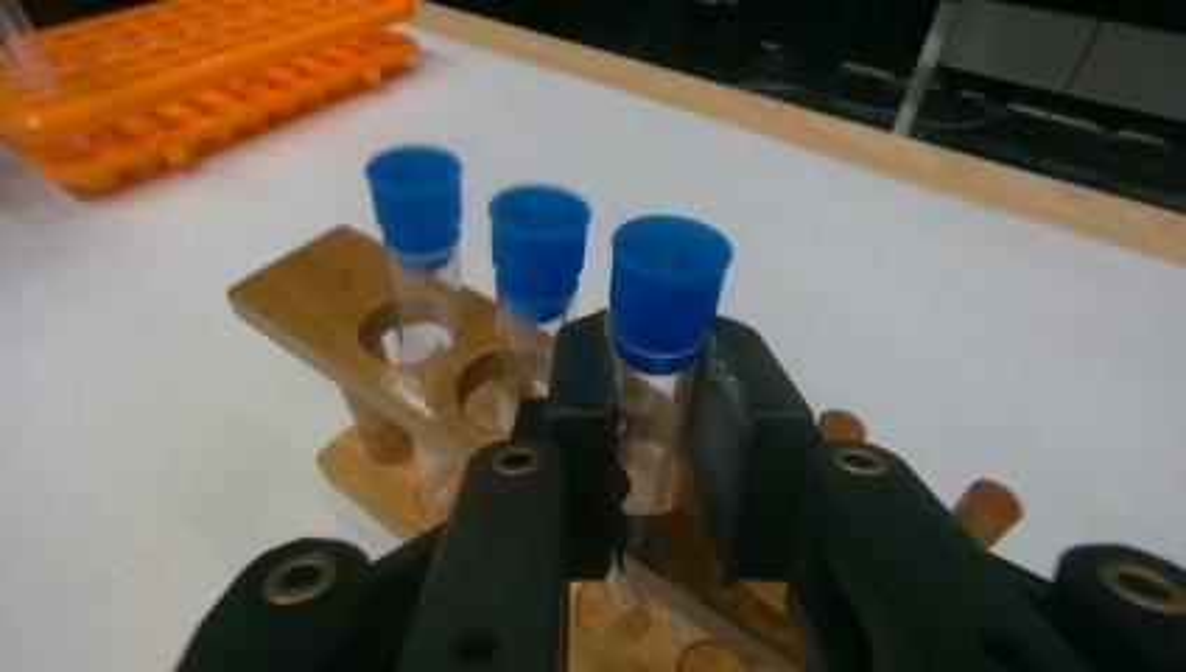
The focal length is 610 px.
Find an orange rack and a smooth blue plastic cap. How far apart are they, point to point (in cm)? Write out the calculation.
Orange rack: pixel (183, 74), depth ≈ 32.4 cm
Smooth blue plastic cap: pixel (541, 214), depth ≈ 9.2 cm
Offset in the image plane ≈ 24.4 cm
Depth offset = 32.4 − 9.2 = 23.2 cm
Distance = √(offset in the image plane² + depth offset²) = √(24.4² + 23.2²) = 33.7 cm
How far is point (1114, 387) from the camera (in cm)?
23.5
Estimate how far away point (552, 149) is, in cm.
36.3
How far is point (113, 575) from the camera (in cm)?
18.0
